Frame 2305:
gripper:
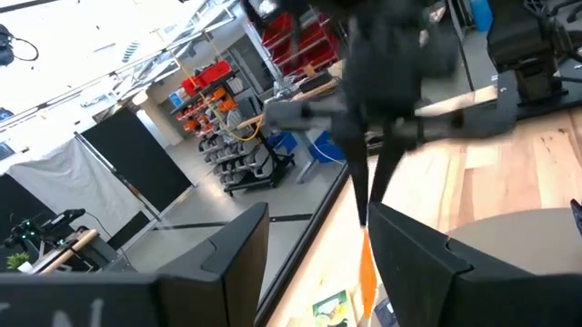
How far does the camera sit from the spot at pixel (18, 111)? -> Approximately 399 centimeters
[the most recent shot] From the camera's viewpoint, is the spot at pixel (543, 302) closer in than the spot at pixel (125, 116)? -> Yes
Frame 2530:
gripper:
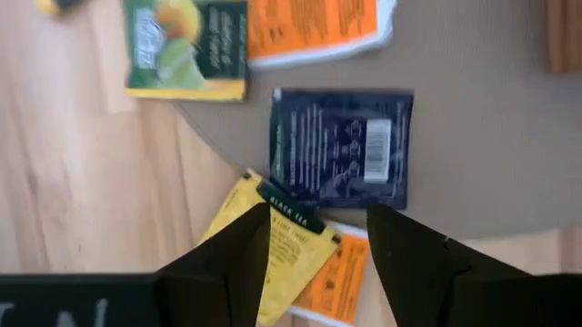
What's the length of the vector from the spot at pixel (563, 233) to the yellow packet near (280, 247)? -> Approximately 15 centimeters
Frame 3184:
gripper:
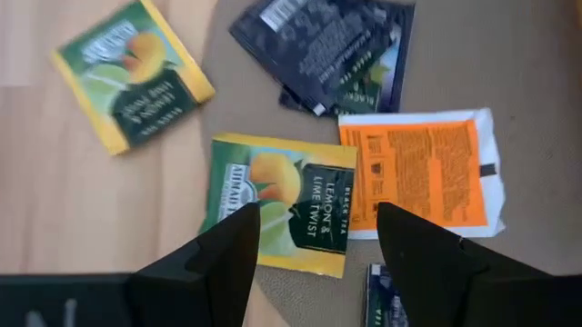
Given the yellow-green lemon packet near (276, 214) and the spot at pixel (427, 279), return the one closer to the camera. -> The spot at pixel (427, 279)
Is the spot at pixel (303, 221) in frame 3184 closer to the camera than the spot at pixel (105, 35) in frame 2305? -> Yes
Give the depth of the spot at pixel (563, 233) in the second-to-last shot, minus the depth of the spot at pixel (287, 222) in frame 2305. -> -227 centimeters
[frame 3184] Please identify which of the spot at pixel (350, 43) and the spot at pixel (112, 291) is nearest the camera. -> The spot at pixel (112, 291)
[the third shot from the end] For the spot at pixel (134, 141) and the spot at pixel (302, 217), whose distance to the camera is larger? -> The spot at pixel (134, 141)
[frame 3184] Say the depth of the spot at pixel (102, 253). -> Approximately 15 centimeters
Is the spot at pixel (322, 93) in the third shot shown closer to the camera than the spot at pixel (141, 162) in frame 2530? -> Yes
